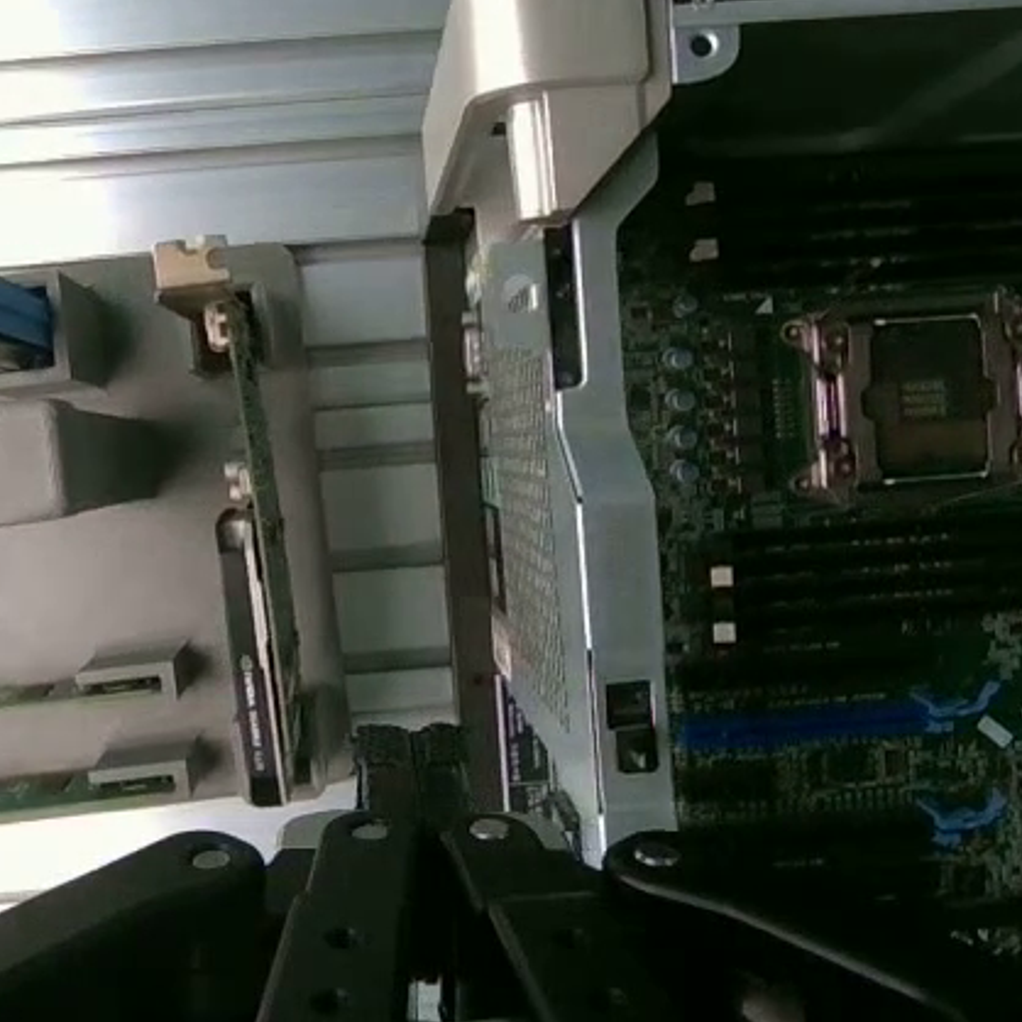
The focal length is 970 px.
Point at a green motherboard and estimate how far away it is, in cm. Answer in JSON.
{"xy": [891, 355], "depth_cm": 35.1}
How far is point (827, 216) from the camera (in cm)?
35.1
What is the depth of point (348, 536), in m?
0.37
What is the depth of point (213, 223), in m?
0.37
